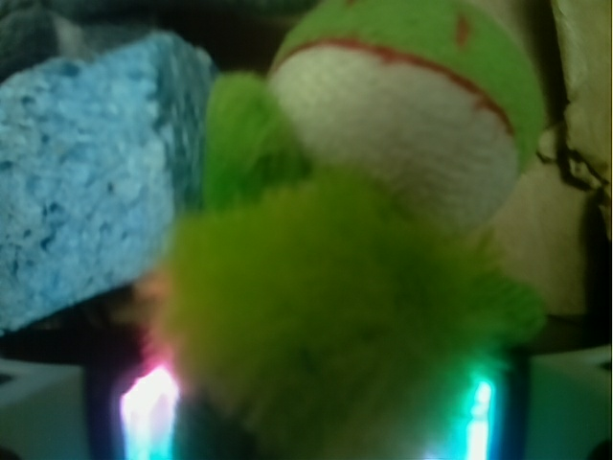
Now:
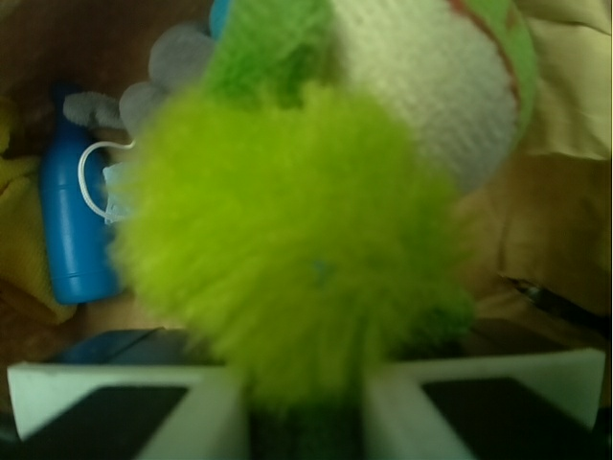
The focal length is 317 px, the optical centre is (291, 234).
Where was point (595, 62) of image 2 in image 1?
out of view
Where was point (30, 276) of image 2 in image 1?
out of view
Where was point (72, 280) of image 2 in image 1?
out of view
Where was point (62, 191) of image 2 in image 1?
out of view
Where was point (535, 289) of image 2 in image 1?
out of view
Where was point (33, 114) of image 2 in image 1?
out of view
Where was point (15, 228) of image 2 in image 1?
out of view
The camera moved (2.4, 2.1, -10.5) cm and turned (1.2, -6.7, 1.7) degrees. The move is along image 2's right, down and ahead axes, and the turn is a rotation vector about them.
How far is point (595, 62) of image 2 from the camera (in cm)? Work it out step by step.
Match in image 1: out of view, so can't triangulate
Depth ≈ 6.5 cm
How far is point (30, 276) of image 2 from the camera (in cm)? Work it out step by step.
Match in image 1: out of view, so can't triangulate
Depth ≈ 14.3 cm
